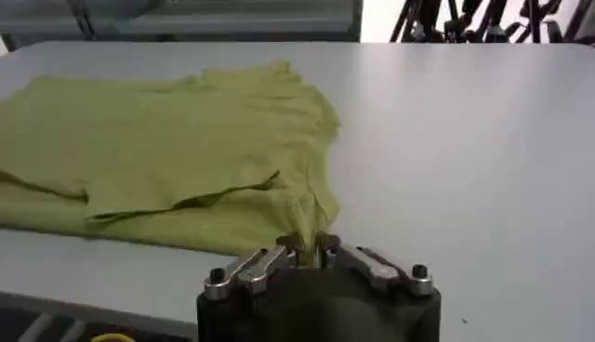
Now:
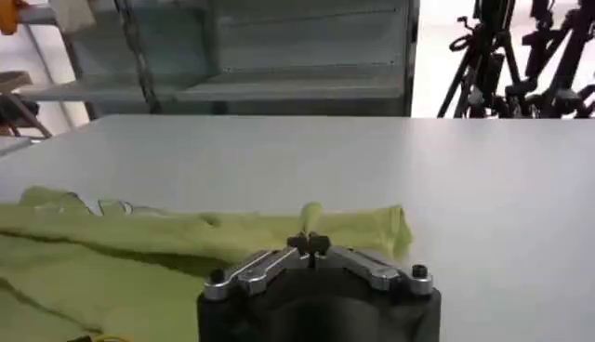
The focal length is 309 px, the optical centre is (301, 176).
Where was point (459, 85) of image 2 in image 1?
[404, 22]
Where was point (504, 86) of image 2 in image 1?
[443, 22]
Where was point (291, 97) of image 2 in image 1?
[242, 29]
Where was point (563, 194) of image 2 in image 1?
[462, 97]
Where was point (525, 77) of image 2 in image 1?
[462, 13]
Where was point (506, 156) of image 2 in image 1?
[426, 71]
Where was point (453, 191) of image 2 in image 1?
[380, 97]
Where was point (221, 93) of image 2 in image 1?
[167, 24]
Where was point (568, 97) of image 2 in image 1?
[496, 33]
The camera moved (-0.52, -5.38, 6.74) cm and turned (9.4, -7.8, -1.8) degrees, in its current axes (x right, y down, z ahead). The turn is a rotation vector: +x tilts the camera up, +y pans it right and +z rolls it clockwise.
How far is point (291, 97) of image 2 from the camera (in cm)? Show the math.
Match in image 1: (242, 29)
Lens distortion: small
With the camera's turn undone = (242, 29) rotated by (-9.4, 7.8, 1.8) degrees = (291, 88)
Disparity in y = 88 - 97 = -9 px, too small to triangulate
Depth by eye: about 112.7 cm
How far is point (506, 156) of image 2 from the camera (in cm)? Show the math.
Match in image 1: (426, 71)
Lens distortion: small
With the camera's turn undone = (426, 71) rotated by (-9.4, 7.8, 1.8) degrees = (474, 125)
Disparity in x = 474 - 506 = -32 px
Pixels from centre = 474 - 301 = 173 px
Depth = (focal length * move right - pixels from centre * move ahead) / disparity = (309 * (-0.52) - 173 * 6.74) / (-32) = (-160.68 - 1166.02) / (-32) = -1326.7 / (-32) = 41.5 cm
